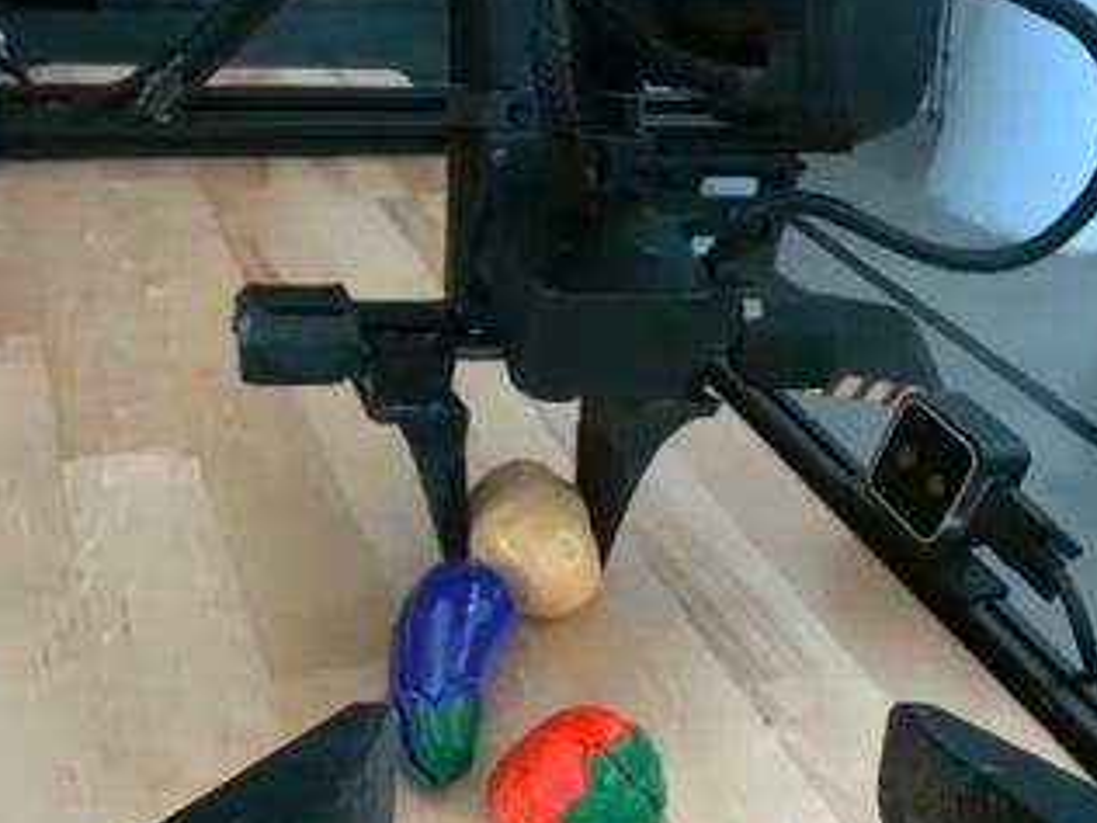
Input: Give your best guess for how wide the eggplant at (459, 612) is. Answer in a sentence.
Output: A grasp on the eggplant at (459, 612) requires a jaw opening of about 2.8 cm.
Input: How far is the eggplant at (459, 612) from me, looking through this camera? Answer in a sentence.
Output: The eggplant at (459, 612) lies at roughly 32.6 cm from the camera.
